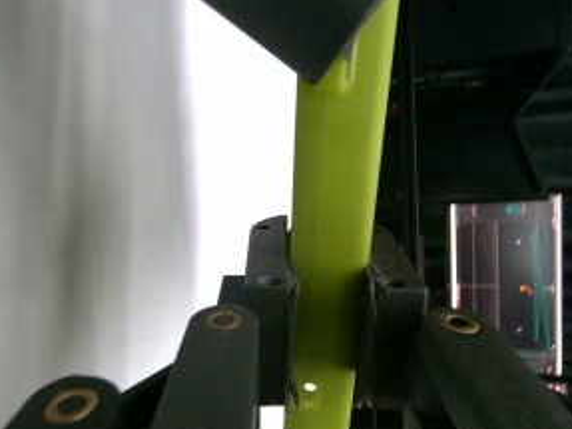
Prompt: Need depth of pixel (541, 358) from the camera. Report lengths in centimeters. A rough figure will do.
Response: Depth: 127 centimeters.

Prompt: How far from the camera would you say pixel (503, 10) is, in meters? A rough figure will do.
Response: It's about 1.17 meters away.

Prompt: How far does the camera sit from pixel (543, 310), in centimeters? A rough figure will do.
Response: The depth is 127 centimeters.

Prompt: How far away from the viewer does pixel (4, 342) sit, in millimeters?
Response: Roughly 105 millimeters.

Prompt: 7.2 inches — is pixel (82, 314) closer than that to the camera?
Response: yes

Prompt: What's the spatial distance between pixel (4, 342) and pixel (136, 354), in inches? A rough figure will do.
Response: Close to 2 inches.

